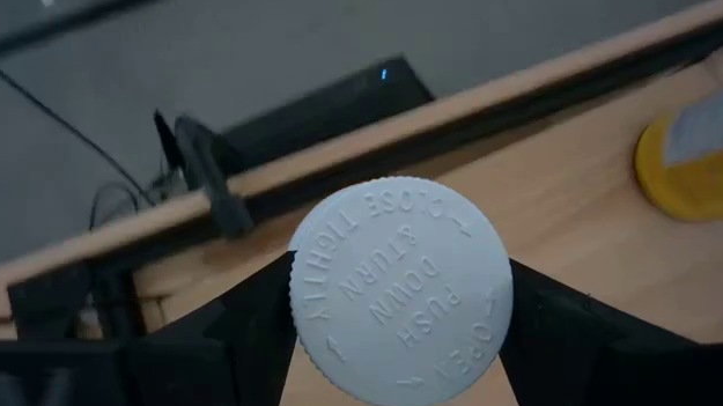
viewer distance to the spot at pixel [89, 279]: 26.4 centimeters
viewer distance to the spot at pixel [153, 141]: 117.8 centimeters
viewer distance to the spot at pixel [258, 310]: 7.0 centimeters
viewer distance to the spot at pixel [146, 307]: 26.3 centimeters
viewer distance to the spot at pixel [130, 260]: 27.4 centimeters
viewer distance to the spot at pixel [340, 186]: 27.2 centimeters
